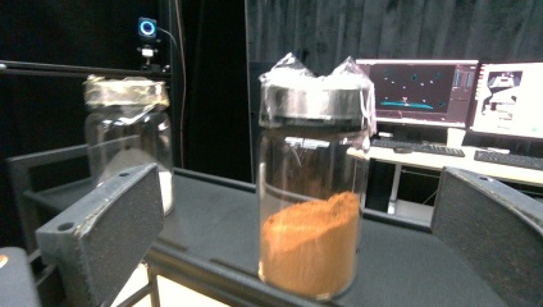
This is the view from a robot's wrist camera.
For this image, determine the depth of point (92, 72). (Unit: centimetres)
about 105.0 cm
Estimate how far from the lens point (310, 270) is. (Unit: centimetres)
about 13.5 cm
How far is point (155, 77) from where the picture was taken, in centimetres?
about 129.0 cm
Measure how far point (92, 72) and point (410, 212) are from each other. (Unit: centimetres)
about 165.3 cm
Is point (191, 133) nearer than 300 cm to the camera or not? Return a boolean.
true
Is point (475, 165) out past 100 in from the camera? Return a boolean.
false
